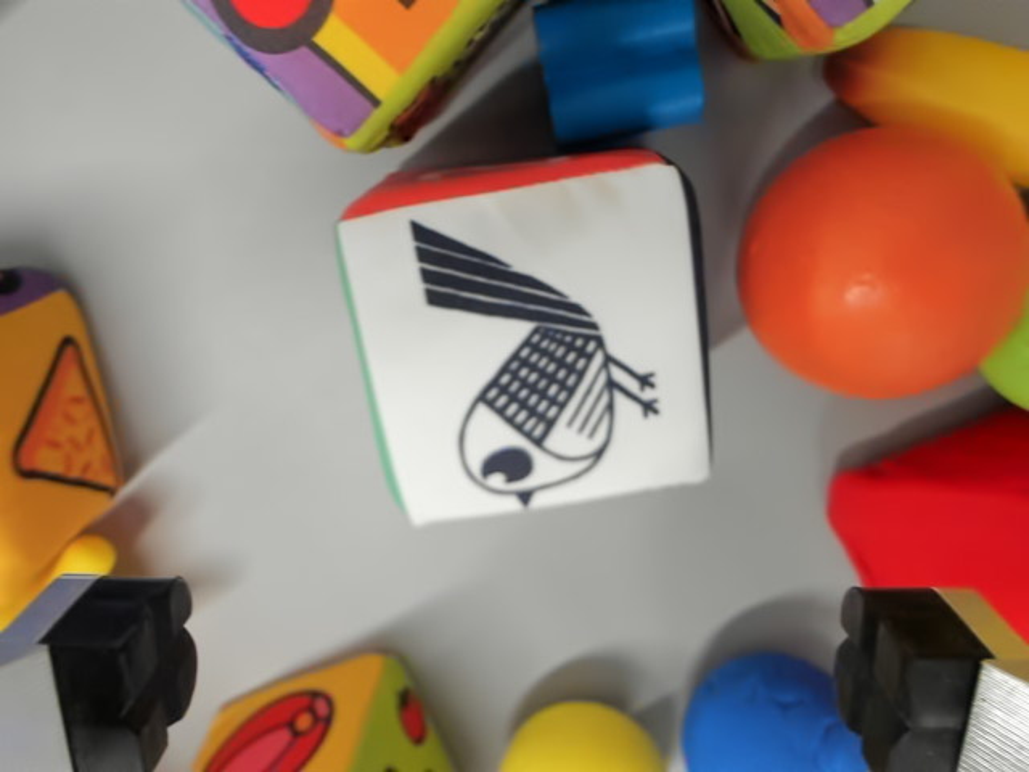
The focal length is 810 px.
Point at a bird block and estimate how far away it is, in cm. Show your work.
Location: (523, 293)
Endpoints: (509, 166), (554, 504)
Apparent span = sqrt((554 - 509)^2 + (504 - 166)^2) = 341 px
Actual span ≈ 8.1 cm
Distance = focal length * actual span / apparent span = 810 * 8.1 / 341 = 19.2 cm
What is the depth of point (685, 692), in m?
0.306
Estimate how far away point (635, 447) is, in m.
0.193
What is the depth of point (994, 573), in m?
0.239
